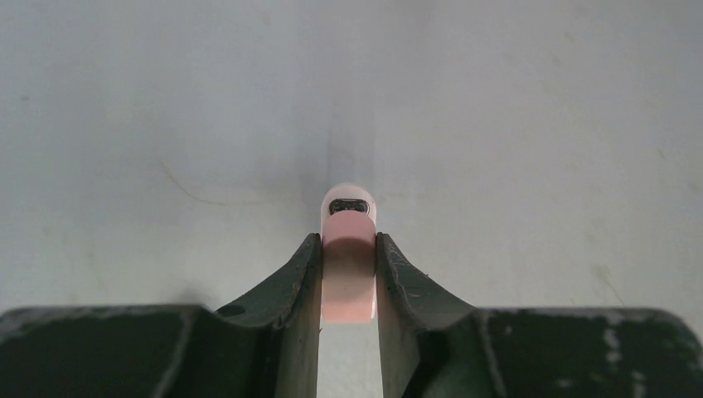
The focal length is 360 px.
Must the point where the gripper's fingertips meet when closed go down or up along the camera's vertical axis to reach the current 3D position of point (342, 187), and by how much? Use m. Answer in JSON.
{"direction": "up", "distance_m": 0.024}

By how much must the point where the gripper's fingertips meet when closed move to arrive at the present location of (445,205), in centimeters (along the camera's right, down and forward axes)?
(5.6, -1.5, 6.1)

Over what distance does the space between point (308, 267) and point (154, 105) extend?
175 mm

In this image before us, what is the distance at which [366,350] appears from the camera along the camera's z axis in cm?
21.9

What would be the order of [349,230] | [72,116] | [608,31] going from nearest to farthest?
[349,230]
[608,31]
[72,116]

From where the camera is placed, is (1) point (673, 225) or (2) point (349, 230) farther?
(1) point (673, 225)

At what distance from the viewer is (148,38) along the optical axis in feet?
0.706

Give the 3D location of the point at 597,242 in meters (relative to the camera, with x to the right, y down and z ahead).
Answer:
(0.143, 0.025, 0.207)

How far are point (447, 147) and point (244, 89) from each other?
0.412 feet

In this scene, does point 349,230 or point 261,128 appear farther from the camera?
point 261,128

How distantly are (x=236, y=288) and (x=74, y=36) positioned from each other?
0.186 meters

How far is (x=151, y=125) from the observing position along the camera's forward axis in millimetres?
218

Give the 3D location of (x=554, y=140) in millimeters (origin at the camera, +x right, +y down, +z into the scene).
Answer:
(116, -35, 205)

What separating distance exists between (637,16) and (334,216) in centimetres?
20.9

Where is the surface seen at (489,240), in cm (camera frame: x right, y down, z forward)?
(8.1, 2.3, 21.0)

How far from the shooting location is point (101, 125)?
22.0cm

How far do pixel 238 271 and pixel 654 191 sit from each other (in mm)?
250

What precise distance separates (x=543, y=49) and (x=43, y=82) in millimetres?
304

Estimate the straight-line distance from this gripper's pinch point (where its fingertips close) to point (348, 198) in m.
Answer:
0.031

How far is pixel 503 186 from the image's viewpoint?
20.8cm

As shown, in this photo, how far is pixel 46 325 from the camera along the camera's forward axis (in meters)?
0.033

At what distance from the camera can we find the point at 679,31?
19.8 cm

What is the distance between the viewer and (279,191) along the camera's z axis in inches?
8.50

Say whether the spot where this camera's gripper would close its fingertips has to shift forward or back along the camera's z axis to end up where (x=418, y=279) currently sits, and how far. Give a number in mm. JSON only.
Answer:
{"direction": "back", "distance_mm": 55}

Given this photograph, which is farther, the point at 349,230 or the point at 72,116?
the point at 72,116

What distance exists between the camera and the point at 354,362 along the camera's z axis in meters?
0.219

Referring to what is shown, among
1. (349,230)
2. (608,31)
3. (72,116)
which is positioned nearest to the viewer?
(349,230)
